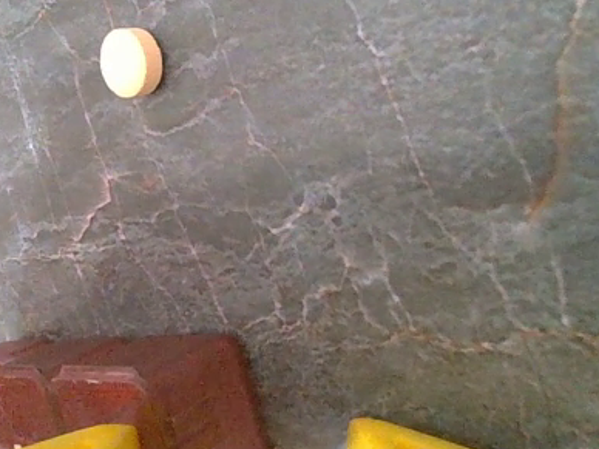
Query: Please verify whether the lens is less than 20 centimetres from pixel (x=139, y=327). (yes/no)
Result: yes
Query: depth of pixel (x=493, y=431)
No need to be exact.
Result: roughly 8 centimetres
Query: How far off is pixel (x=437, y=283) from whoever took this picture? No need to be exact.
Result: roughly 8 centimetres
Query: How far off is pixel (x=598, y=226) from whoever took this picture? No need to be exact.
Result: roughly 7 centimetres
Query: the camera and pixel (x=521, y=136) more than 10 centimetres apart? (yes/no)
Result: no
